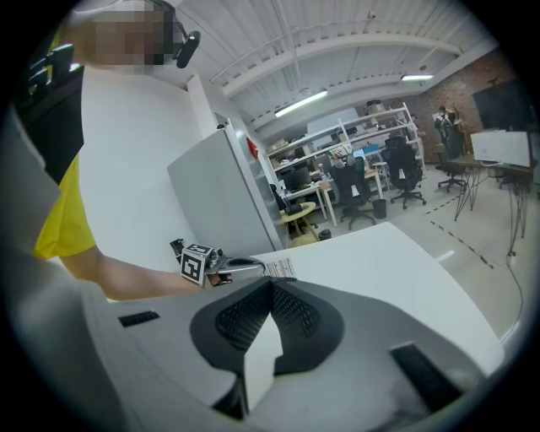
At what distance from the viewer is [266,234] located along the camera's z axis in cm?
73.3

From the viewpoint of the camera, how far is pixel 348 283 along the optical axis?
0.31m

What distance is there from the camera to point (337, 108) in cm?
274.0

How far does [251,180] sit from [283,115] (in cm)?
373.1

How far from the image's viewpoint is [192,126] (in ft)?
3.82

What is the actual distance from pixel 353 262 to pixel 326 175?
2.49 meters

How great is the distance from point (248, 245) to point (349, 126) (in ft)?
12.37

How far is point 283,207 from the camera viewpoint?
7.659ft

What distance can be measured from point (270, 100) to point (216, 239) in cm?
322.7

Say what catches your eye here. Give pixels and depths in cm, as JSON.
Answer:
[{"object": "printed card", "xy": [278, 269], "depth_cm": 27.5}]

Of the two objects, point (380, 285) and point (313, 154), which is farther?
point (313, 154)

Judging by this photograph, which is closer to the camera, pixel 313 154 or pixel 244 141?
pixel 244 141

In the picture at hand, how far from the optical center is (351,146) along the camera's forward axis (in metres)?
1.41

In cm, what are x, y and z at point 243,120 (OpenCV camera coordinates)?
(-68.3, -242.4, 283.1)

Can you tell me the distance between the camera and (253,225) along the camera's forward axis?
0.73m

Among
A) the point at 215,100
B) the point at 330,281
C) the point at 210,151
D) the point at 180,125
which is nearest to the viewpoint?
the point at 330,281

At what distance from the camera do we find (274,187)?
2.52 metres

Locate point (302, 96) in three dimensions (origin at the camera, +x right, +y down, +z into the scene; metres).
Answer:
(0.817, -2.956, 2.487)
